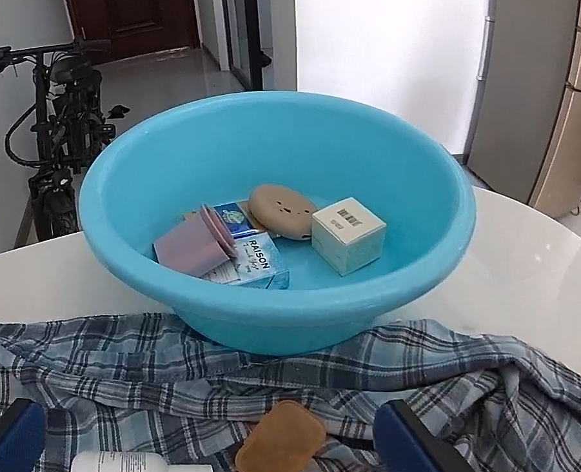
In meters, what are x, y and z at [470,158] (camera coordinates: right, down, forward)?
(0.959, -0.424, 1.918)

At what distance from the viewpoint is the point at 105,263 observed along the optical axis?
0.213 meters

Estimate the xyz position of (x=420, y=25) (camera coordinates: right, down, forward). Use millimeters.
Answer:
(582, -888, 1445)

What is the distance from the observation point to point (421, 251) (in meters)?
0.308

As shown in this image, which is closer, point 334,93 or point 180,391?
point 180,391

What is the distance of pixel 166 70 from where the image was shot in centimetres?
316.9

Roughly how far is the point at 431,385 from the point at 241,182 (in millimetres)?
279

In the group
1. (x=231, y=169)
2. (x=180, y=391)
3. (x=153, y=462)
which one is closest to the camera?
(x=153, y=462)

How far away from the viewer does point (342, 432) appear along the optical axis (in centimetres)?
24.0

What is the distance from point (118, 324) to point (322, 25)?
1.386 metres

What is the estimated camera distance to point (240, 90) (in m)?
2.717

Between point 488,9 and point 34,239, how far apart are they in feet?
7.603

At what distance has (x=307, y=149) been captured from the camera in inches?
16.64

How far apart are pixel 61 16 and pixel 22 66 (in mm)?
1539

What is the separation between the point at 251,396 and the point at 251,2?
93.61 inches

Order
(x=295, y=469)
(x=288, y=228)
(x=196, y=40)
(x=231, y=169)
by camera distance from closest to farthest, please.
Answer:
1. (x=295, y=469)
2. (x=288, y=228)
3. (x=231, y=169)
4. (x=196, y=40)

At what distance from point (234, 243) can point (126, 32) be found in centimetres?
388.4

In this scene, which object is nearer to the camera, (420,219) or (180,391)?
(180,391)

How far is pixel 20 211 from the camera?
1.488 m

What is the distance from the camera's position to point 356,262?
1.192 feet

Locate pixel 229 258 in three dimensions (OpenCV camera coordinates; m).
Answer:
(-0.054, 0.020, 0.347)

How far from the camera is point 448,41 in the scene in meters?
1.521

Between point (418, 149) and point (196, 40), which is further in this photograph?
point (196, 40)
